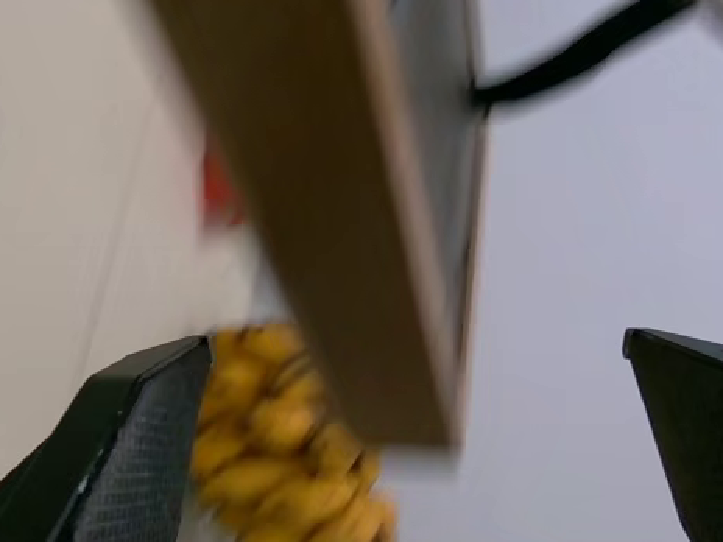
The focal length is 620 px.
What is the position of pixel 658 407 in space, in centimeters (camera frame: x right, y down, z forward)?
(4.6, 2.1, 9.4)

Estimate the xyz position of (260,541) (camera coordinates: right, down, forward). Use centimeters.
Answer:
(-6.5, 17.6, 39.1)

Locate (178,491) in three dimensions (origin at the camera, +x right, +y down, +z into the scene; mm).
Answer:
(-26, 31, 85)

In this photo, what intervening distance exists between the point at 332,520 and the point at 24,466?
366 millimetres

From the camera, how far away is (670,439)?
90 mm

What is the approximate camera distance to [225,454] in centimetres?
40.3

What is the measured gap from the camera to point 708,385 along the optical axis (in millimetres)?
81

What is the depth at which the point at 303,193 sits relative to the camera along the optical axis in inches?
3.55

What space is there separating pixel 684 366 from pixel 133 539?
77mm

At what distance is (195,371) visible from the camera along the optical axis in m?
0.092

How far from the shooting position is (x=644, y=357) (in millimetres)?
100

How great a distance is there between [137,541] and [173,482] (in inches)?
0.51

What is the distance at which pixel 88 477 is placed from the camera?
0.197ft

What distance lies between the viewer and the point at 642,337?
10.1cm

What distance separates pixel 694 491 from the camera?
8.2cm
